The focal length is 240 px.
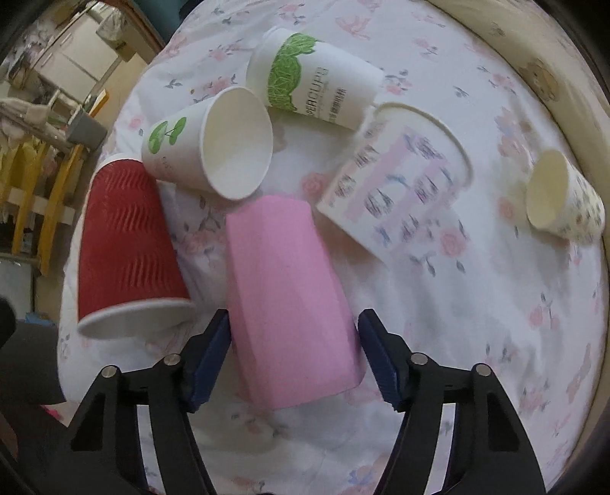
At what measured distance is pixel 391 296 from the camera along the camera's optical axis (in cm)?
13.9

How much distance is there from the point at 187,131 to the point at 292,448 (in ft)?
0.742

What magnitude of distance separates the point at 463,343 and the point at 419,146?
13.3 cm

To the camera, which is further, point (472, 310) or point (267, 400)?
point (472, 310)

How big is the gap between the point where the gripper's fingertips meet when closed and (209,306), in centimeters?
6.8

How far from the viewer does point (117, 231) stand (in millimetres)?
108

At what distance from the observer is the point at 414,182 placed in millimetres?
91

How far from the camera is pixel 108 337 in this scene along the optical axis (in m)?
0.126

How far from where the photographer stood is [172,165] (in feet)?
0.402

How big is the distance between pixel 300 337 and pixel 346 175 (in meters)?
0.076

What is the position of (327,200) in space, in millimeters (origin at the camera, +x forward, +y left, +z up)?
(110, -15, 25)

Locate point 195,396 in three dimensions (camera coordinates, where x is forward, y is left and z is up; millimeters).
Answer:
(62, 33, -48)

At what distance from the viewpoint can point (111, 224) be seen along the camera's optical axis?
0.108 meters

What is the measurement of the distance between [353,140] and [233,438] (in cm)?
25.0

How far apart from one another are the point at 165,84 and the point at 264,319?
27.9 cm

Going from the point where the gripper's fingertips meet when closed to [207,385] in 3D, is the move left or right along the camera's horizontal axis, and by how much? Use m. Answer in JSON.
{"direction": "left", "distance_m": 0.035}

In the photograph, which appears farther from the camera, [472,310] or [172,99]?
[172,99]

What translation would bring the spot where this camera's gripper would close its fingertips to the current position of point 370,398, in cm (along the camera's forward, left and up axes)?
(0.2, -5.0, -6.3)

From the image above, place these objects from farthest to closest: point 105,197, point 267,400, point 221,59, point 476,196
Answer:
point 221,59 → point 476,196 → point 105,197 → point 267,400

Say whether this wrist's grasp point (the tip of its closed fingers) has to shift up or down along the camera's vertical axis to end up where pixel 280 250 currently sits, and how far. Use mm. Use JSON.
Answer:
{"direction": "up", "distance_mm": 38}

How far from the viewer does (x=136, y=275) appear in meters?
0.104

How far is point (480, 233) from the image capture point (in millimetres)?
132

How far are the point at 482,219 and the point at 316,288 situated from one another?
0.139 meters

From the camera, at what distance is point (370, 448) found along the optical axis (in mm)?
124

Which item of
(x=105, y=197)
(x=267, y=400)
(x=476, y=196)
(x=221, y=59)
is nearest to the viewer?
(x=267, y=400)

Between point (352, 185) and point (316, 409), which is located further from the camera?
point (316, 409)

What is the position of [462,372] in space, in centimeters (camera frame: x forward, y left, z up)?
(6.4, -6.4, -4.6)
